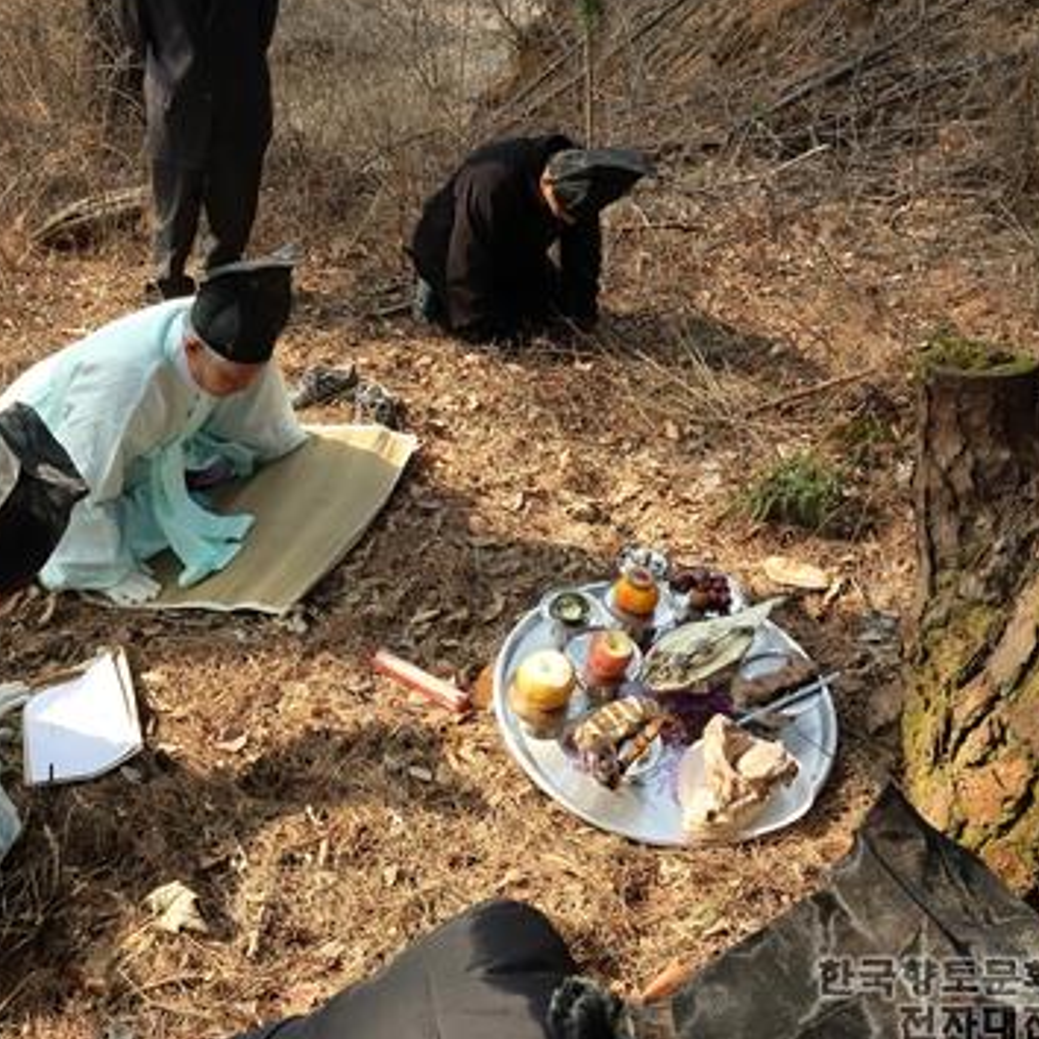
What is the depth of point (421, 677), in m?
3.587
